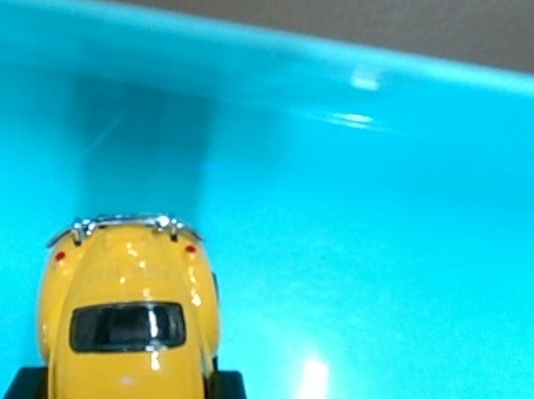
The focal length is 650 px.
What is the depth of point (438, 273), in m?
0.247
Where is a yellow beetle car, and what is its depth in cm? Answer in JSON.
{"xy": [128, 305], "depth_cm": 14.8}
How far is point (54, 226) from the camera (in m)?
0.255
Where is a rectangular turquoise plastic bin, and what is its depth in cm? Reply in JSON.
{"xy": [458, 250], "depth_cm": 24.6}
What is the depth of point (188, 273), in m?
0.160
